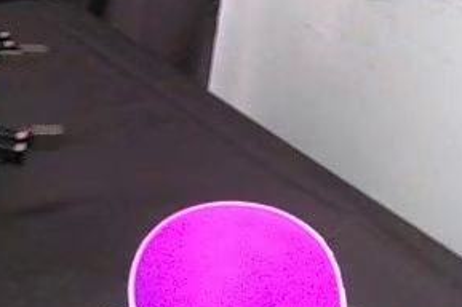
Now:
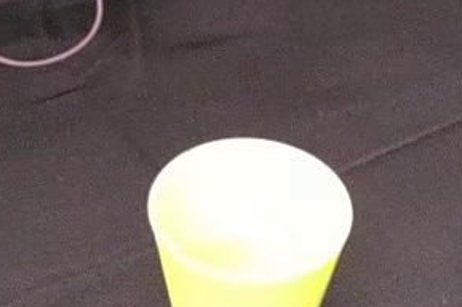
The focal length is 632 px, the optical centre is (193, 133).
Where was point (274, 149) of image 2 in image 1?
out of view
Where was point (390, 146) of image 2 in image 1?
out of view
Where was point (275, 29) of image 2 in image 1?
[103, 194]
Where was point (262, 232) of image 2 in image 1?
out of view
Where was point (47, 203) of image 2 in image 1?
out of view
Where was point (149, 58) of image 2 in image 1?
out of view
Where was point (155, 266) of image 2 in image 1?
out of view
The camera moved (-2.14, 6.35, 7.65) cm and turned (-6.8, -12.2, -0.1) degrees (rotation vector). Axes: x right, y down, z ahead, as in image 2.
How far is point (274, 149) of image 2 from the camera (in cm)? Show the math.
Match in image 1: out of view, so can't triangulate
Depth by eye ~ 22.0 cm
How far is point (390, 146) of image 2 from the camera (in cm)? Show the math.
Match in image 1: out of view, so can't triangulate
Depth by eye ~ 35.1 cm
